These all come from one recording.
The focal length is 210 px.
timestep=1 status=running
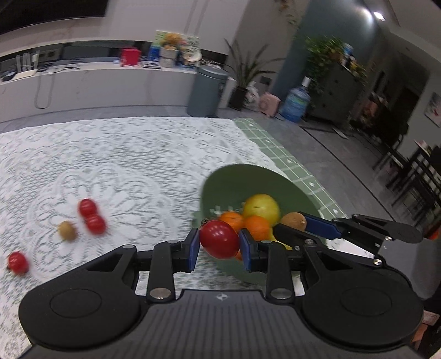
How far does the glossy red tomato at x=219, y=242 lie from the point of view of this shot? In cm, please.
13.7
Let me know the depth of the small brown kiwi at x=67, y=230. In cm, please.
20.9
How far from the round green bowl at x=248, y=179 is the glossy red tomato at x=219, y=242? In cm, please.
21.7
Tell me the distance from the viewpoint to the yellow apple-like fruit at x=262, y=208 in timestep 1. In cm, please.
30.7
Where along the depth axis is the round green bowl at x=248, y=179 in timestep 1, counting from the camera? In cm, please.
34.3
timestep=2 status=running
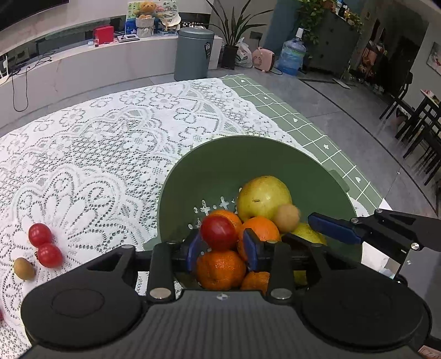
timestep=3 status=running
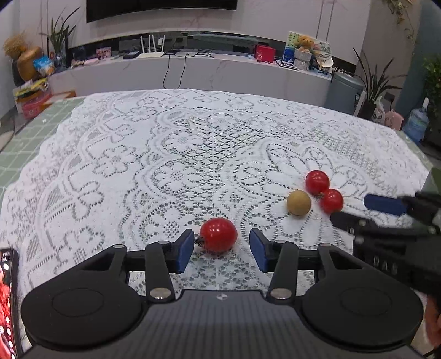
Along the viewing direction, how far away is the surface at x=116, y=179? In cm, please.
22.3
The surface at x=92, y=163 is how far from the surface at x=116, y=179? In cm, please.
5.5
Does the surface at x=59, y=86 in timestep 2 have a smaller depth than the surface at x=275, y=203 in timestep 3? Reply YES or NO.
NO
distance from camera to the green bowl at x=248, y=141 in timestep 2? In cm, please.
22.4
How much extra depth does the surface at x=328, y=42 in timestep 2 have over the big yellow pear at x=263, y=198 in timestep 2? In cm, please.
170.1
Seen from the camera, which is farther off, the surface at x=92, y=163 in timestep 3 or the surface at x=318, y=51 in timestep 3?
surface at x=318, y=51 in timestep 3
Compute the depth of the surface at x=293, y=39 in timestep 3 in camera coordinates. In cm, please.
127.1
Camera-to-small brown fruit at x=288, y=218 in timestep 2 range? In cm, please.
18.3
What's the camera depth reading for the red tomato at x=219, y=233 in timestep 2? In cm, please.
16.8
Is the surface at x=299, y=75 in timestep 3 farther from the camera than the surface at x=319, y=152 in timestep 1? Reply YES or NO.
NO
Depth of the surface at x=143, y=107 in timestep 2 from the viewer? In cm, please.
36.3
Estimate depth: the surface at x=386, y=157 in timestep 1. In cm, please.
231.7
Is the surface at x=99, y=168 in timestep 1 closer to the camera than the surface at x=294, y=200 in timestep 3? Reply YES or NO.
NO
